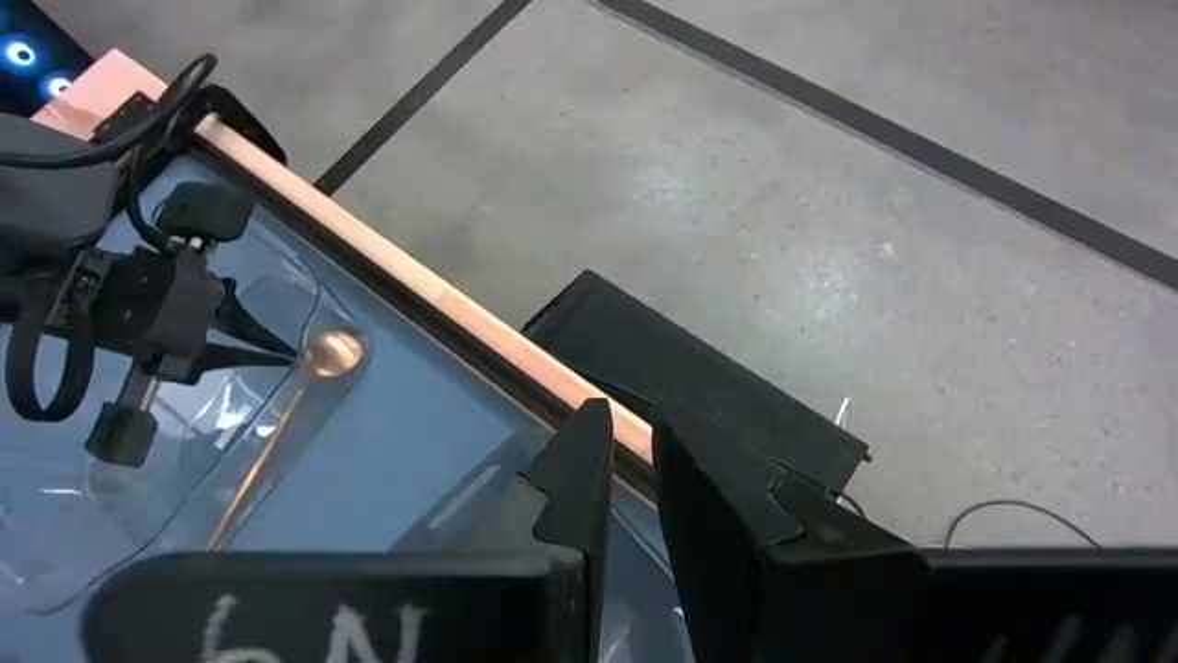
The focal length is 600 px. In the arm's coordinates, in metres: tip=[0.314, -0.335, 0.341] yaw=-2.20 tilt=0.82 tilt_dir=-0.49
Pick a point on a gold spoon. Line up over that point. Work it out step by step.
Gold spoon: pixel (334, 352)
Where the gripper would land: (671, 564)
Offset right in the image ≈ -0.265 m
Offset up in the image ≈ 0.161 m
Image right, in the arm's axes = (cos(yaw), sin(yaw)) = (cos(-2.20), sin(-2.20)) = (-0.589, -0.808)
Image up, in the arm's axes = (-sin(yaw), cos(yaw)) = (0.808, -0.589)
Move = offset right × image right + offset up × image up = -0.265 × (-0.589, -0.808) + 0.161 × (0.808, -0.589) = (0.286, 0.119) m
Goal = tip + move = (0.314, -0.335) + (0.286, 0.119) = (0.600, -0.216) m
Distance to move = √(0.286² + 0.119²) = 0.310 m
Lined up to begin with (within 0.02 m)? 0.310 ≥ 0.02, so no
